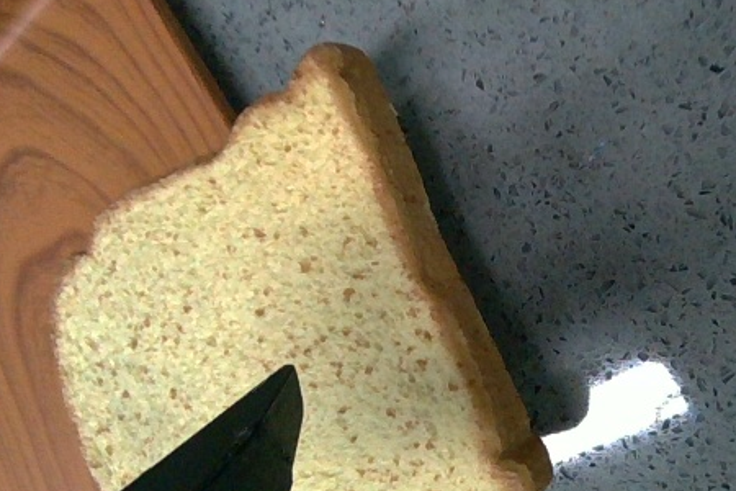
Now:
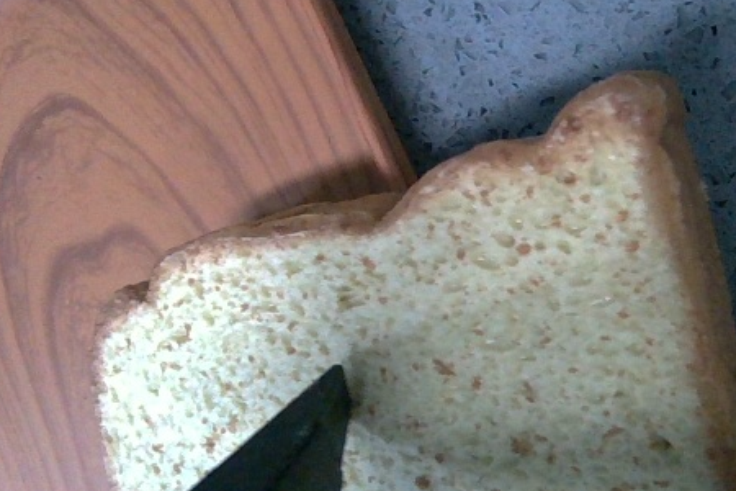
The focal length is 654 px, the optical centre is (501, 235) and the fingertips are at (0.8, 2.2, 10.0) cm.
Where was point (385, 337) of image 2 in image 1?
[226, 225]
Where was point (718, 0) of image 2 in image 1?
[415, 14]
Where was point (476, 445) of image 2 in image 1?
[283, 277]
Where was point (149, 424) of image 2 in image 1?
[93, 347]
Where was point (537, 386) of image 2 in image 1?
[306, 226]
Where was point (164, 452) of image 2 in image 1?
[104, 364]
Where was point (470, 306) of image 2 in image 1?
[266, 190]
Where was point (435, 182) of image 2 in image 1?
[238, 123]
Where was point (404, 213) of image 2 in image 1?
[226, 145]
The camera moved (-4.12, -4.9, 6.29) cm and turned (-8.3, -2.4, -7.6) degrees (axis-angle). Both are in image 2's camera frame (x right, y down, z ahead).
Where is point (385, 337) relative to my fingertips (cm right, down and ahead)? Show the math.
Match in image 1: (226, 225)
Lens distortion: small
With the camera's turn undone = (226, 225) rotated by (8.3, 2.4, 7.6) degrees = (263, 96)
Disparity in y = 96 - 337 = -241 px
Pixels from centre = 96 - 235 = -139 px
Depth = (focal length · move down - pixels from centre · move ahead) / disparity = (654 · (-4.9) - (-139) · 6.29) / (-241) = (-3204.6 - (-874.31)) / (-241) = -2330.29 / (-241) = 9.7 cm
Right of the camera = (x - centre x) · depth / focal length = (385 - 501) · 9.7 / 654 = -1.7 cm
Down from the camera = (y - centre y) · depth / focal length = (337 - 235) · 9.7 / 654 = 1.5 cm
Offset = (right, down, depth) - fingertips = (-1.7, 1.5, 9.7) - (0.8, 2.2, 10.0) = (-2.5, -0.7, -0.3) cm
Would closing now pinch that exact spot? maybe
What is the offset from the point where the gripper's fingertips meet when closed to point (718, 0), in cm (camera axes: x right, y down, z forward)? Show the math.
Match in image 1: (415, 14)
Lens distortion: small
With the camera's turn undone = (415, 14) rotated by (8.3, 2.4, 7.6) degrees = (476, -105)
Disparity in x = 476 - 718 = -242 px
Pixels from centre = 476 - 501 = -25 px
Depth = (focal length · move right - pixels from centre · move ahead) / disparity = (654 · (-4.12) - (-25) · 6.29) / (-242) = (-2694.48 - (-157.25)) / (-242) = -2537.23 / (-242) = 10.5 cm
Right of the camera = (x - centre x) · depth / focal length = (718 - 501) · 10.5 / 654 = 3.5 cm
Down from the camera = (y - centre y) · depth / focal length = (0 - 235) · 10.5 / 654 = -3.8 cm
Offset = (right, down, depth) - fingertips = (3.5, -3.8, 10.5) - (0.8, 2.2, 10.0) = (2.7, -6.0, 0.5) cm
Would closing now pinch that exact spot? no
